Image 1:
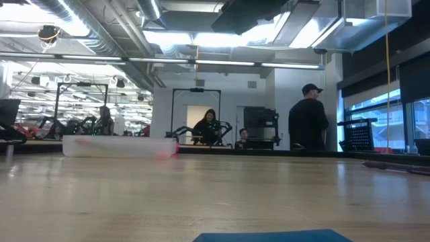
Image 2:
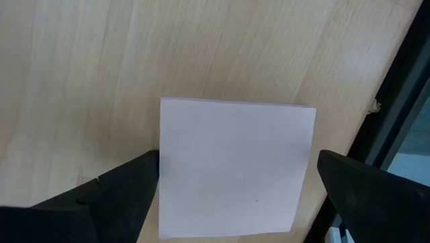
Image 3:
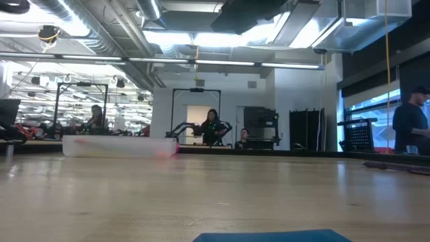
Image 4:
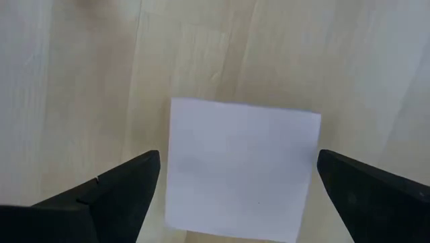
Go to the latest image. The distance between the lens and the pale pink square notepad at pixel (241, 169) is 109 millimeters.
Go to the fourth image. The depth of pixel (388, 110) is 112 millimeters.
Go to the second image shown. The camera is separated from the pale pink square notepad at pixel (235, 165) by 99 millimeters.
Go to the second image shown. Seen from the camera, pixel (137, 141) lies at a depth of 96 millimeters.
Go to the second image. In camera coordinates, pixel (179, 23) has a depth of 84 millimeters.
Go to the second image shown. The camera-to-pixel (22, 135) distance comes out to 88 millimeters.
